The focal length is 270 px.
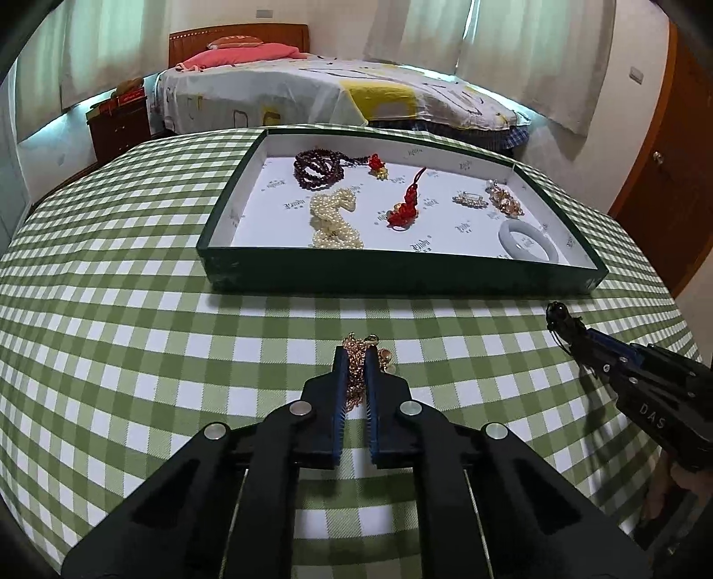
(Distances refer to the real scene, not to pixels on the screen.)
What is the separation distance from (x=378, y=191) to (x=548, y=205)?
20.8 cm

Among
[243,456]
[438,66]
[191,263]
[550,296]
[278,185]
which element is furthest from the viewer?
[438,66]

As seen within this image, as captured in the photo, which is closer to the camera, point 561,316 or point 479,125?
point 561,316

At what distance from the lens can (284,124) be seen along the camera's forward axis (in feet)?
1.779

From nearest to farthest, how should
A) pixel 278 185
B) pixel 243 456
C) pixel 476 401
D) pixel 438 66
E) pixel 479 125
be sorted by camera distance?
1. pixel 243 456
2. pixel 476 401
3. pixel 278 185
4. pixel 479 125
5. pixel 438 66

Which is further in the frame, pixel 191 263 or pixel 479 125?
pixel 479 125

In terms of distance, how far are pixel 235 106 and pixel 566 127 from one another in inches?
63.83

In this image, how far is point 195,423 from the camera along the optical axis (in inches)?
4.01

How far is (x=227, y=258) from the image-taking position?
0.133 meters

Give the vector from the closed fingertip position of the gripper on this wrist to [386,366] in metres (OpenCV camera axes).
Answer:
(0.015, 0.006, 0.006)

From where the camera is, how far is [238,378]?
4.80 inches

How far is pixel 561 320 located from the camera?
0.167 meters

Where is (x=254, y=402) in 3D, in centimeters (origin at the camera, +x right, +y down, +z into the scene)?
(-4.9, 5.4, 11.5)

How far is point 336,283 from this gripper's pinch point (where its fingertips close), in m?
0.047

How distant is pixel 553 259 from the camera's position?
0.722ft

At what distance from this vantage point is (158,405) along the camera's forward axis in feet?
0.333

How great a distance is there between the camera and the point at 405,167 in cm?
30.3

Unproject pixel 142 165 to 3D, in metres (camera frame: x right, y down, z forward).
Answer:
(-0.298, -0.169, 0.266)

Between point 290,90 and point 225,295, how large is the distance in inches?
21.74

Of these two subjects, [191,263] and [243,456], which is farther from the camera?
[191,263]

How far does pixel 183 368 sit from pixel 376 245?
15.1 centimetres

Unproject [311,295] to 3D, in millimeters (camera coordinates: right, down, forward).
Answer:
(-27, 5, 162)

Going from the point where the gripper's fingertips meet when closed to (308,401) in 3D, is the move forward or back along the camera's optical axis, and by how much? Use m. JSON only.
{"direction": "back", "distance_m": 0.047}

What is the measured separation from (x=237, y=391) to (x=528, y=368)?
16.9 centimetres

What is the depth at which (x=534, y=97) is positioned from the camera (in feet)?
3.394

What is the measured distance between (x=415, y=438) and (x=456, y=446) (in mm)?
13

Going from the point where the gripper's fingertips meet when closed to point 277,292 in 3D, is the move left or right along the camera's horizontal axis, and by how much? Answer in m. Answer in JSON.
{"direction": "left", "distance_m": 0.047}
